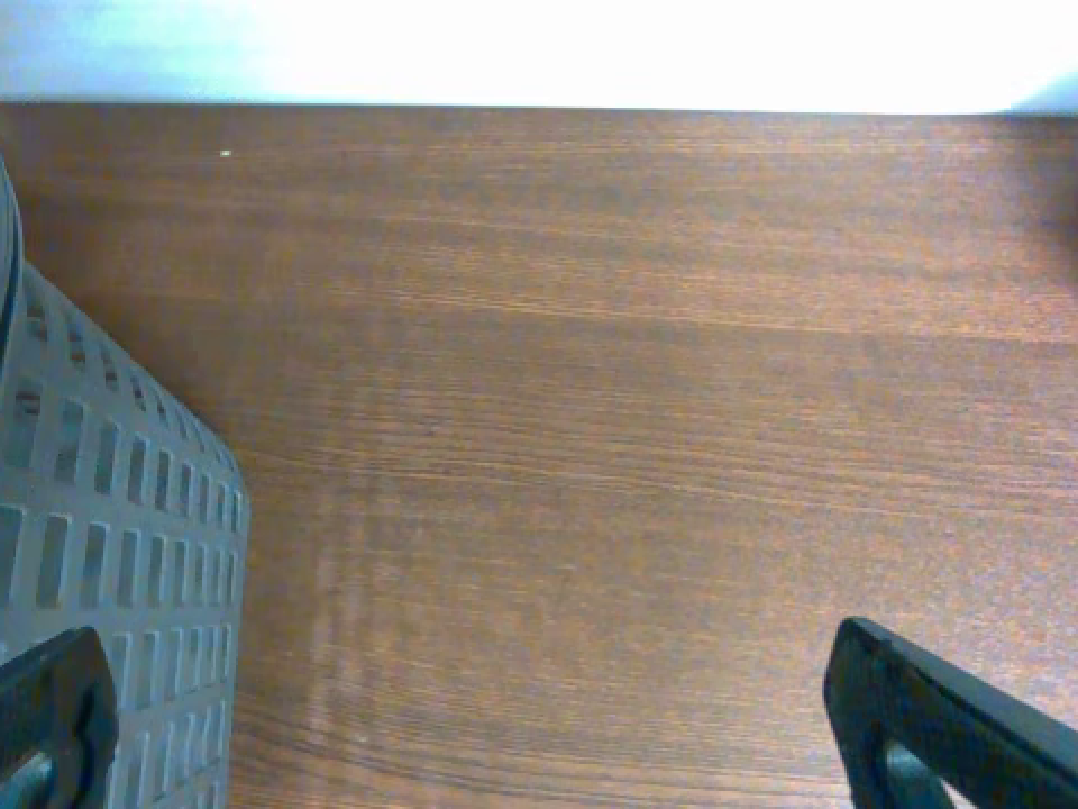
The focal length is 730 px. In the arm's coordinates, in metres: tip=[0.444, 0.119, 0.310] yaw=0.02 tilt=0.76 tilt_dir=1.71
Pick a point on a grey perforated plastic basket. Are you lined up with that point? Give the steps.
Grey perforated plastic basket: at (1, 495)
Spot straight below the gripper: (538, 638)
Gap right in the image ≈ -0.134 m
Gap up in the image ≈ 0.037 m
Image right, in the arm's axes = (cos(yaw), sin(yaw)) = (cos(0.02), sin(0.02)) = (1.000, 0.020)
Image up, in the arm's axes = (-sin(yaw), cos(yaw)) = (-0.020, 1.000)
Move = gap right × image right + gap up × image up = -0.134 × (1.000, 0.020) + 0.037 × (-0.020, 1.000) = (-0.135, 0.034) m
Target = tip + move = (0.444, 0.119) + (-0.135, 0.034) = (0.309, 0.153) m
Length of the move = √((-0.135)² + 0.034²) = 0.139 m
Lined up (within 0.02 m)? 0.139 ≥ 0.02, so no
